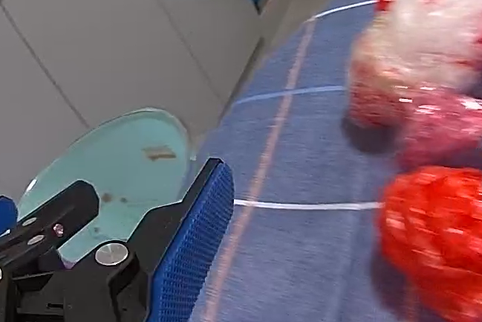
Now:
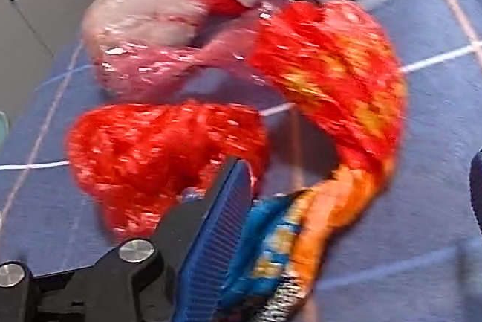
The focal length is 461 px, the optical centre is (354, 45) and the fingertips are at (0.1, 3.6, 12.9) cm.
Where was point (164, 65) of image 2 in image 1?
[474, 119]
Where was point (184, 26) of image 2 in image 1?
[470, 71]
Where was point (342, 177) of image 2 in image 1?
out of view
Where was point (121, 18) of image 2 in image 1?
[414, 56]
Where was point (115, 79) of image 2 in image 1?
[416, 127]
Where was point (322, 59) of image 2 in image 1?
out of view
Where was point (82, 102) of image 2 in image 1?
[320, 135]
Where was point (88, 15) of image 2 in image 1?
[362, 43]
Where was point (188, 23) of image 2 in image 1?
[473, 68]
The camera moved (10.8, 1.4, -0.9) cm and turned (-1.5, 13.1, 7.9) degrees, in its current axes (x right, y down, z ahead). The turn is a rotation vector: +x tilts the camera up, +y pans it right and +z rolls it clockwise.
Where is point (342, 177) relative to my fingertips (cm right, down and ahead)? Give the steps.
Same point in image 1: out of view, so can't triangulate
Depth by eye ≈ 15.8 cm
Right of the camera ≈ -0.4 cm
Down from the camera ≈ 4.7 cm
From the fingertips = (right, down, depth) − fingertips = (-0.4, 4.7, 15.8) − (0.1, 3.6, 12.9) = (-0.5, 1.1, 2.9) cm
If I closed now, would that point be between the fingertips? no
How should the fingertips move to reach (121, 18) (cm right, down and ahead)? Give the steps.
Same point in image 1: (414, 56)
Lens distortion: too large to triangulate
Depth by eye ≈ 23.5 cm
Right of the camera ≈ -13.1 cm
Down from the camera ≈ -1.5 cm
From the fingertips = (right, down, depth) − fingertips = (-13.1, -1.5, 23.5) − (0.1, 3.6, 12.9) = (-13.2, -5.1, 10.6) cm
If I closed now, would that point be between the fingertips? no
